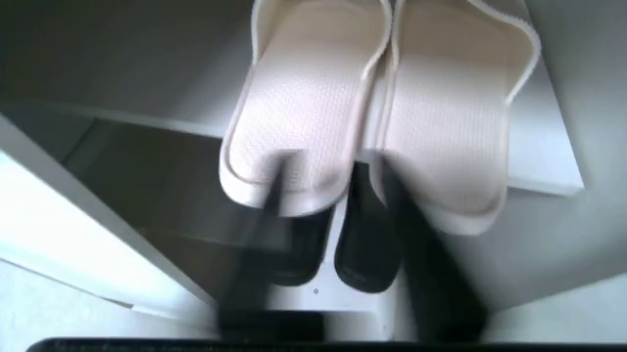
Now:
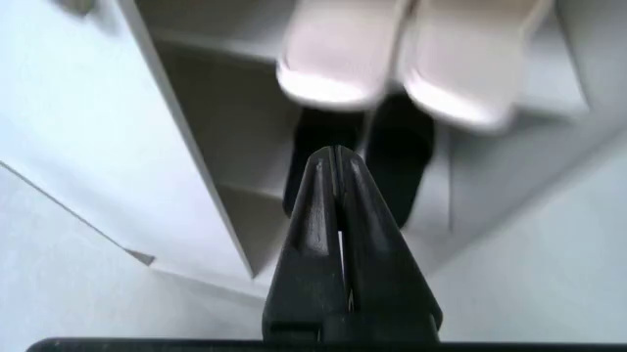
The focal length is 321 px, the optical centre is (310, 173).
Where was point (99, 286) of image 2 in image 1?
[78, 328]
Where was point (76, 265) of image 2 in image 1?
[54, 305]
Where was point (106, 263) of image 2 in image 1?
[85, 302]
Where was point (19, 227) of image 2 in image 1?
out of view
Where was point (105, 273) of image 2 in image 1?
[84, 313]
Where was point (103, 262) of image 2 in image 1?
[82, 301]
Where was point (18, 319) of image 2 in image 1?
out of view
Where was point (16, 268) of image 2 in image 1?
out of view
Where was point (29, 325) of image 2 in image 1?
out of view
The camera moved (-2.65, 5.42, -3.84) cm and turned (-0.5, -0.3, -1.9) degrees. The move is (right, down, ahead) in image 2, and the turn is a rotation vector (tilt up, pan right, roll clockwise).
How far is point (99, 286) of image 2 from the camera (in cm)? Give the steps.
Same point in image 1: (78, 328)
Lens distortion: small
Corrected for the turn = (78, 328) rotated by (0.5, 0.3, 1.9) degrees = (77, 316)
Parallax in y = 316 − 286 = 30 px
Pixels from centre = 316 − 173 = 143 px
Depth = (focal length × move down − pixels from centre × move ahead) / parallax = (321 × 5.42 − 143 × (-3.84)) / 30 = (1739.82 − (-549.12)) / 30 = 2288.94 / 30 = 76.3 cm
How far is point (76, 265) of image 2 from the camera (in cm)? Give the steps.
Same point in image 1: (54, 305)
Lens distortion: small
Corrected for the turn = (54, 305) rotated by (0.5, 0.3, 1.9) degrees = (53, 293)
Parallax in y = 293 − 265 = 28 px
Pixels from centre = 293 − 173 = 120 px
Depth = (focal length × move down − pixels from centre × move ahead) / parallax = (321 × 5.42 − 120 × (-3.84)) / 28 = (1739.82 − (-460.8)) / 28 = 2200.62 / 28 = 78.6 cm
